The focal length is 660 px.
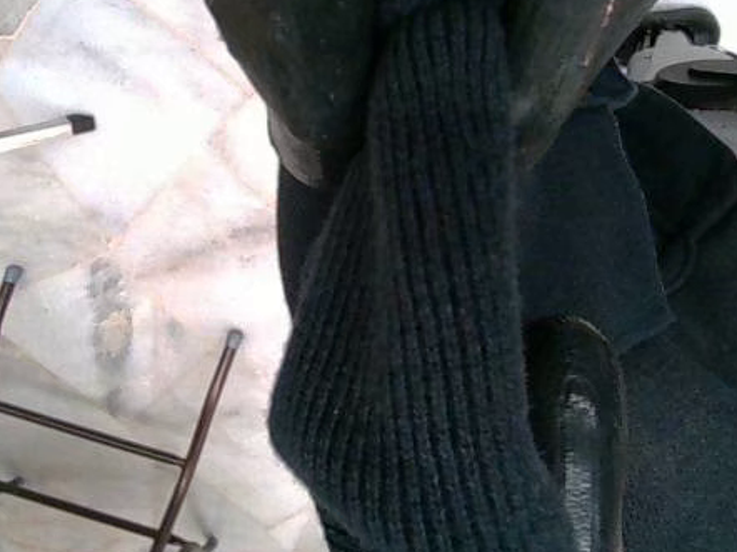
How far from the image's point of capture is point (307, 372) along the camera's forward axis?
6.6 centimetres

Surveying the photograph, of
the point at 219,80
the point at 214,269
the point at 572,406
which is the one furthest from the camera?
the point at 214,269

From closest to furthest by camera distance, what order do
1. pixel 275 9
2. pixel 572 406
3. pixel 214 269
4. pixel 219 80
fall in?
pixel 275 9 < pixel 572 406 < pixel 219 80 < pixel 214 269

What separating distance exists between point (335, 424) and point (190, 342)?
3.603ft

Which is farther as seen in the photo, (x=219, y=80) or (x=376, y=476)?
(x=219, y=80)

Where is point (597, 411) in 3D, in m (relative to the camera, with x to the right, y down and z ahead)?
(0.028, 0.016, 0.081)

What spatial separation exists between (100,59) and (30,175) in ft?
0.749

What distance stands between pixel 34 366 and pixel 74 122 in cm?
53.8

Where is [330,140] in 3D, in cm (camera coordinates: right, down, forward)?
(-0.4, -1.5, 7.1)

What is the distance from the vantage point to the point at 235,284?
3.393 ft

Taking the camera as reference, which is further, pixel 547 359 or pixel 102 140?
pixel 102 140

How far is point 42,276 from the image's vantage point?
1.073 meters

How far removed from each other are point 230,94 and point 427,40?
0.850 m

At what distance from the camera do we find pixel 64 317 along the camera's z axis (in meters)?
1.123

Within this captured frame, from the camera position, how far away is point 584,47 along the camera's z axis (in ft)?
0.203

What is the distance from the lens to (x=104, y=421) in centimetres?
126.8

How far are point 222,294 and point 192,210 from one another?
0.151 meters

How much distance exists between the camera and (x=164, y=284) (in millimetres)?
1051

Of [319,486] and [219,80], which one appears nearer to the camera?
[319,486]

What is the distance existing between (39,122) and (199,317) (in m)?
0.378

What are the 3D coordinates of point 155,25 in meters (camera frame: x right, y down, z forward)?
(-0.268, -0.316, 0.821)

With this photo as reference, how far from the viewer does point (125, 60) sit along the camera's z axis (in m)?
0.849

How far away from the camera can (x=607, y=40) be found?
62mm
